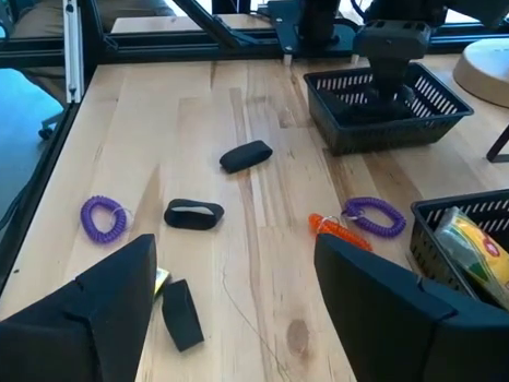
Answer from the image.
Input: Told to pick the object farther right in the photo, which should the robot choose: the orange coil near x=322, y=224 or the purple coil near x=101, y=202?
Output: the orange coil
Input: If someone who confuses left with right were asked to point at the object on the left here, which would they point at, the purple coil near x=101, y=202 or the orange coil near x=322, y=224?
Output: the orange coil
Input: If the camera had to face away from the black basket near x=380, y=136, which way would it rotate, left or right?
Output: left
